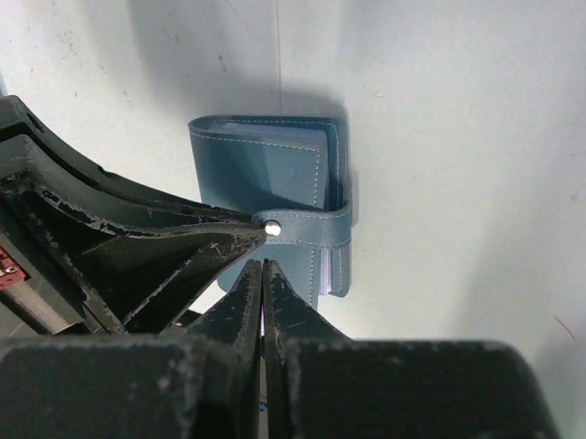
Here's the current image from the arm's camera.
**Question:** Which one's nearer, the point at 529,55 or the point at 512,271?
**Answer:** point at 529,55

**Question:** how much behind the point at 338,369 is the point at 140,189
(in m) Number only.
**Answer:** 0.13

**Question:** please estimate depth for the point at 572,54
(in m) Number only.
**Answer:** 0.14

